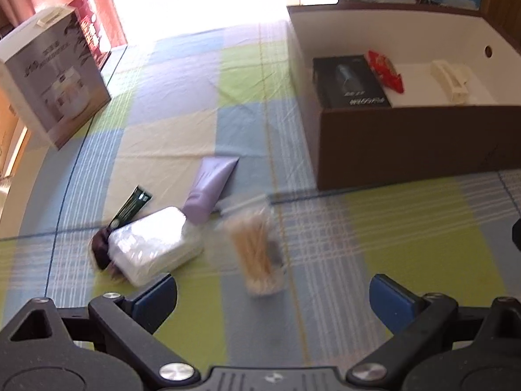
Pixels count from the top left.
Q1. Is the width of the purple tube greater than 20 millimeters? Return JSON.
A1. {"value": true}

Q2. in this photo, which way does the purple tube have to slide to end up at the brown box near 516,111: right or left? Return JSON.
A2. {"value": "right"}

